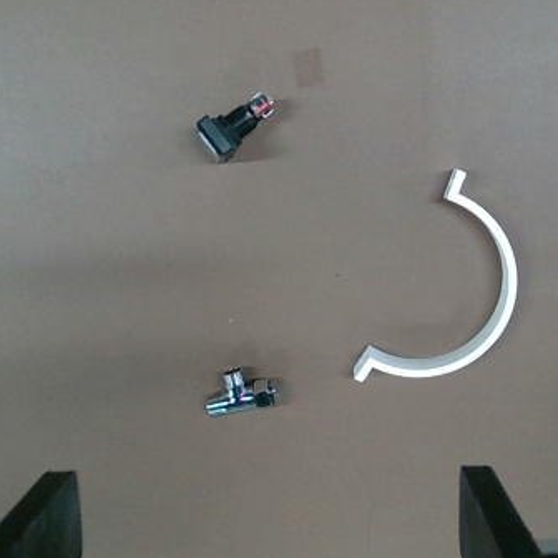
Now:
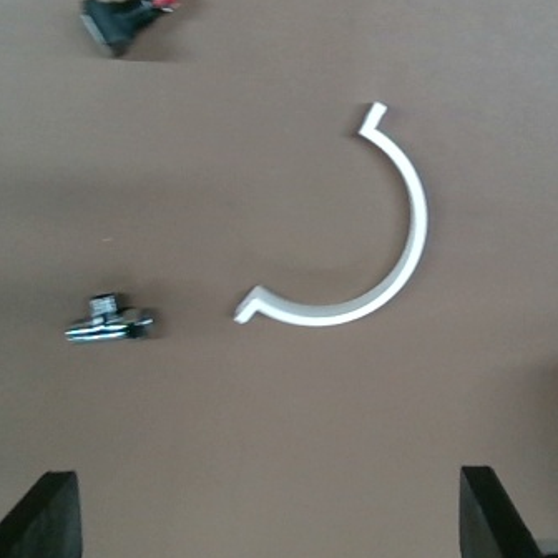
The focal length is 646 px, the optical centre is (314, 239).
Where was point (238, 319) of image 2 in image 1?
[356, 378]
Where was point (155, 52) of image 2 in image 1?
[257, 153]
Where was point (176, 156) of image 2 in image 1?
[285, 240]
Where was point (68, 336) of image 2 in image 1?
[206, 410]
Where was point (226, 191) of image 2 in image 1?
[332, 265]
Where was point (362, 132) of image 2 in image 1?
[447, 196]
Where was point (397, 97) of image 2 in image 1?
[474, 161]
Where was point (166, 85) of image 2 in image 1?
[270, 179]
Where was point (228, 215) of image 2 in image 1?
[335, 285]
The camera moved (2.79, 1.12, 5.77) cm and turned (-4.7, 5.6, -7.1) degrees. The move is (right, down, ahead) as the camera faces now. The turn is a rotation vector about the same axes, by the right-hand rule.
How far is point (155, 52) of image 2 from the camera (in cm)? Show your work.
Match in image 1: (257, 153)
Lens distortion: small
Without the rotation = (257, 153) rotated by (4.7, -5.6, 7.1) degrees = (206, 86)
Disparity in x = 206 - 155 = 51 px
Pixels from centre = 206 - 314 = -108 px
Depth = (focal length · move right - pixels from centre · move ahead) / disparity = (646 · 2.79 - (-108) · 5.77) / 51 = (1802.34 - (-623.16)) / 51 = 2425.5 / 51 = 47.6 cm
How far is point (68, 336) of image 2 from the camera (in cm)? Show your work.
Match in image 1: (206, 410)
Lens distortion: small
Without the rotation = (206, 410) rotated by (4.7, -5.6, 7.1) degrees = (125, 339)
Disparity in x = 125 - 68 = 57 px
Pixels from centre = 125 - 314 = -189 px
Depth = (focal length · move right - pixels from centre · move ahead) / disparity = (646 · 2.79 - (-189) · 5.77) / 57 = (1802.34 - (-1090.53)) / 57 = 2892.87 / 57 = 50.8 cm
